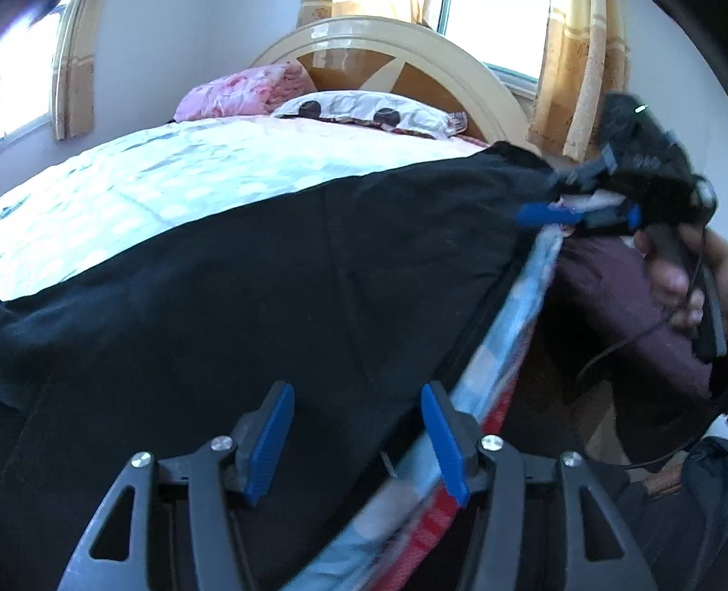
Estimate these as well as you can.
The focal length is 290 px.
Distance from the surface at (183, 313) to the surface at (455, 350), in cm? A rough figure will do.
14
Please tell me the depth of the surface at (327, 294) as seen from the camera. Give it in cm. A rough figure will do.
15
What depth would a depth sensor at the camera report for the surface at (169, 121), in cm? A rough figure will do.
131
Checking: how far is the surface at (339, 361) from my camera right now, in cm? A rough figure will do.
13
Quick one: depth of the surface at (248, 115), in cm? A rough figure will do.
92
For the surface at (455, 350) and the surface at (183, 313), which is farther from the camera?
surface at (455, 350)
